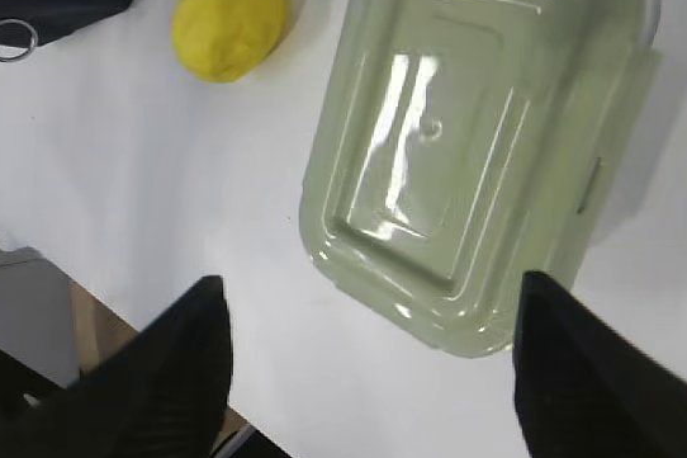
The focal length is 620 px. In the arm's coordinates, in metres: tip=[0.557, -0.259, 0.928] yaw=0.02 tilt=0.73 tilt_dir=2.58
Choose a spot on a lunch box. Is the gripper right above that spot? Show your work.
Lunch box: at (473, 131)
Where the gripper would land: (538, 252)
Gap right in the picture ≈ -0.021 m
Gap up in the picture ≈ 0.039 m
Picture right, in the arm's axes = (cos(yaw), sin(yaw)) = (cos(0.02), sin(0.02)) = (1.000, 0.020)
Picture up, in the arm's axes = (-sin(yaw), cos(yaw)) = (-0.020, 1.000)
Move = gap right × picture right + gap up × picture up = -0.021 × (1.000, 0.020) + 0.039 × (-0.020, 1.000) = (-0.022, 0.039) m
New position = tip + move = (0.557, -0.259) + (-0.022, 0.039) = (0.535, -0.220) m
Length of the move = √((-0.022)² + 0.039²) = 0.045 m
Lined up (within 0.02 m)? 0.045 ≥ 0.02, so no
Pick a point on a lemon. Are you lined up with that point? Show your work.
Lemon: at (227, 20)
Where the gripper would land: (538, 252)
Gap right in the picture ≈ -0.157 m
Gap up in the picture ≈ 0.094 m
Picture right, in the arm's axes = (cos(yaw), sin(yaw)) = (cos(0.02), sin(0.02)) = (1.000, 0.020)
Picture up, in the arm's axes = (-sin(yaw), cos(yaw)) = (-0.020, 1.000)
Move = gap right × picture right + gap up × picture up = -0.157 × (1.000, 0.020) + 0.094 × (-0.020, 1.000) = (-0.159, 0.091) m
New position = tip + move = (0.557, -0.259) + (-0.159, 0.091) = (0.398, -0.168) m
Length of the move = √((-0.159)² + 0.091²) = 0.183 m
Lined up (within 0.02 m)? 0.183 ≥ 0.02, so no
